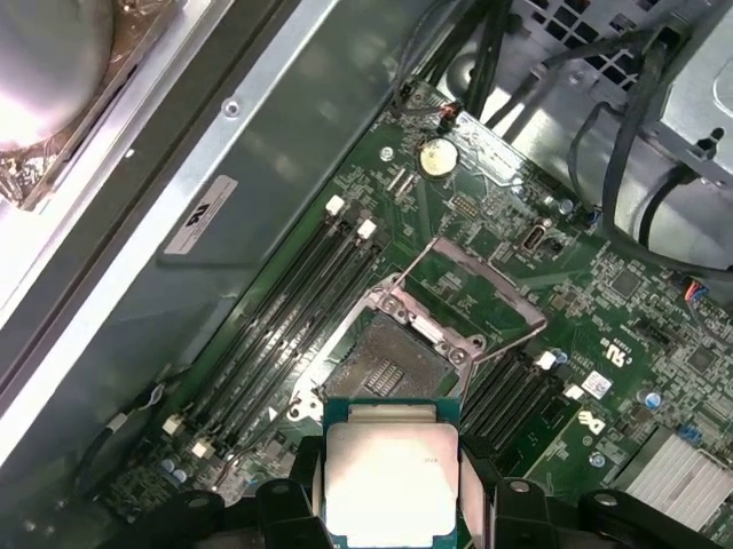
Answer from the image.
how far is it the point at (x=512, y=485) to the point at (x=243, y=170)
Use meters.
=> About 0.120 meters.
how far is it the point at (x=653, y=436) to the point at (x=671, y=236)
Use meters.
=> About 0.113 meters.
how far is it the point at (x=140, y=149) to the point at (x=53, y=125)
Use meters.
=> About 0.226 meters.
